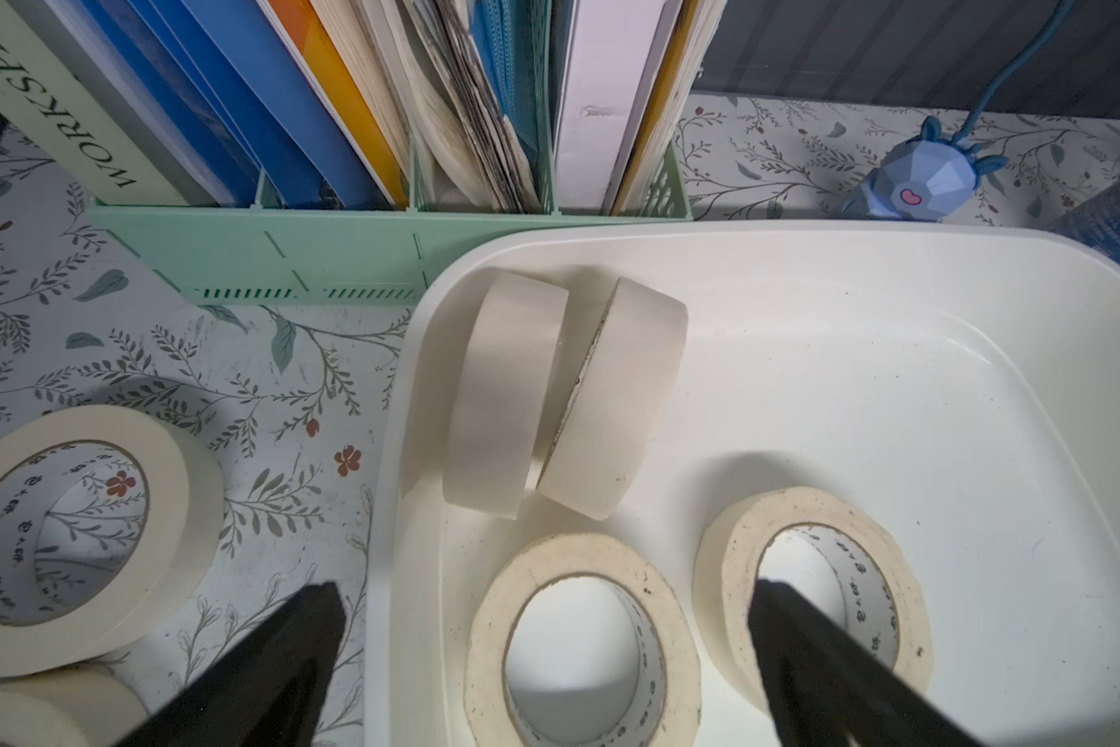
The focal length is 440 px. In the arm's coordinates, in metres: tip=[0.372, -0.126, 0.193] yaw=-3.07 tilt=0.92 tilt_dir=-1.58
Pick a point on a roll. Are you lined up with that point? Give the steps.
Roll: pixel (68, 541)
Going straight down, the gripper lands at: (512, 590)
Gap right in the image ≈ -0.246 m
Gap up in the image ≈ 0.024 m
Image right, in the arm's axes = (cos(yaw), sin(yaw)) = (cos(-3.07), sin(-3.07)) = (-0.997, -0.072)
Image up, in the arm's axes = (-sin(yaw), cos(yaw)) = (0.072, -0.997)
Move = gap right * image right + gap up * image up = -0.246 * (-0.997, -0.072) + 0.024 * (0.072, -0.997) = (0.247, -0.006) m
Goal = tip + move = (0.372, -0.126) + (0.247, -0.006) = (0.619, -0.132) m
Distance to move = sqrt(0.247^2 + (-0.006)^2) = 0.247 m
Lined up (within 0.02 m)? 0.247 >= 0.02, so no
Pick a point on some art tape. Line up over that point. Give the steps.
Art tape: pixel (508, 365)
Going straight down, the gripper lands at: (512, 590)
Gap right in the image ≈ -0.007 m
Gap up in the image ≈ 0.081 m
Image right, in the arm's axes = (cos(yaw), sin(yaw)) = (cos(-3.07), sin(-3.07)) = (-0.997, -0.072)
Image up, in the arm's axes = (-sin(yaw), cos(yaw)) = (0.072, -0.997)
Move = gap right * image right + gap up * image up = -0.007 * (-0.997, -0.072) + 0.081 * (0.072, -0.997) = (0.013, -0.080) m
Goal = tip + move = (0.372, -0.126) + (0.013, -0.080) = (0.385, -0.206) m
Distance to move = sqrt(0.013^2 + (-0.080)^2) = 0.081 m
Lined up before moving (within 0.02 m)? 0.081 >= 0.02, so no
